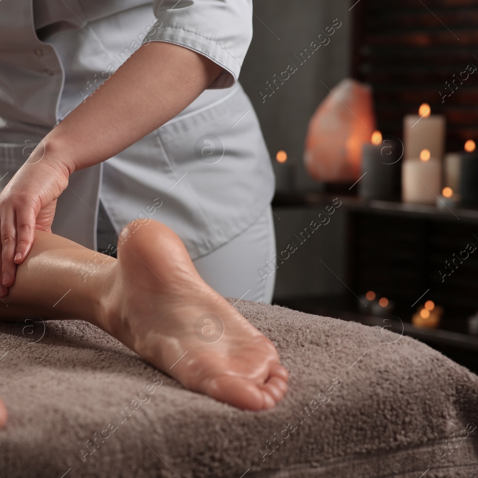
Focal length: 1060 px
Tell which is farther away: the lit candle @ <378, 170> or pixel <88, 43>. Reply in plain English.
Looking at the lit candle @ <378, 170> and pixel <88, 43>, the one further back is the lit candle @ <378, 170>.
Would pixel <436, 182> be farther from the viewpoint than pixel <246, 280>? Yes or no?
yes
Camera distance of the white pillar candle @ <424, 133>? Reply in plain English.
The camera is separated from the white pillar candle @ <424, 133> by 6.1 ft.
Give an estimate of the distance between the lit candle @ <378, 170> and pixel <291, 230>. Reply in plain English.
A string stretched from the lit candle @ <378, 170> to pixel <291, 230> would measure 1.2 ft.
